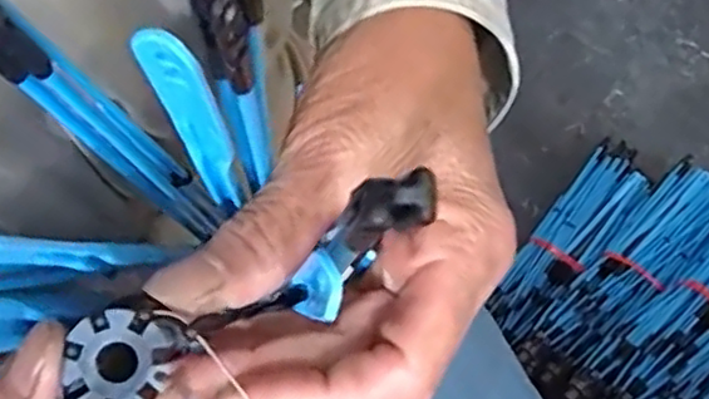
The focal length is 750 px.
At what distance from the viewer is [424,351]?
165mm

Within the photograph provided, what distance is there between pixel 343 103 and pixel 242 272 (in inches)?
1.89

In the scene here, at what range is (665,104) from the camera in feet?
3.436

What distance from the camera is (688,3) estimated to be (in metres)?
1.094

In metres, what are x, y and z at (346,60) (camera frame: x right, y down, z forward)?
(-0.001, -0.035, 0.195)

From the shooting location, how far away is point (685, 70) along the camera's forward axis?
1047 mm

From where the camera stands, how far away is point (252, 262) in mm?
173

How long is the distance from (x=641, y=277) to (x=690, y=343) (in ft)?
0.386

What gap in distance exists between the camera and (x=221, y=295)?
0.552 feet

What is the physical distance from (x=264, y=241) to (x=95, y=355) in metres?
0.043

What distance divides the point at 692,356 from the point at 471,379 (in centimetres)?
34.3

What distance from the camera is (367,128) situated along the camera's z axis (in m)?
0.183

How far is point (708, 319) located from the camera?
0.662 m

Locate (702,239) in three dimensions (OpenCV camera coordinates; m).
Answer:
(0.368, 0.042, 0.759)

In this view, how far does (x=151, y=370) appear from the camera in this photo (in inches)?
6.21

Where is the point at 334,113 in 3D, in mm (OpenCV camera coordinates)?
(-4, -21, 185)
